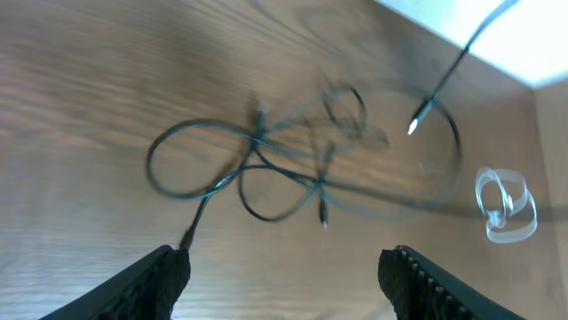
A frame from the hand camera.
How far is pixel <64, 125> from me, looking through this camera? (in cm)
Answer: 27.6 cm
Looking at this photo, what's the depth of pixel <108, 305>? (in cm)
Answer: 6.0 cm
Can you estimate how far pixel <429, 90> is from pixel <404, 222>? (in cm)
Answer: 27.9 cm
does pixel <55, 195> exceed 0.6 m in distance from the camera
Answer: No
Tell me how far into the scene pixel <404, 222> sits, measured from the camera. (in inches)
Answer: 19.0 in
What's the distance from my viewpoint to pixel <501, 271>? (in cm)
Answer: 60.1 cm
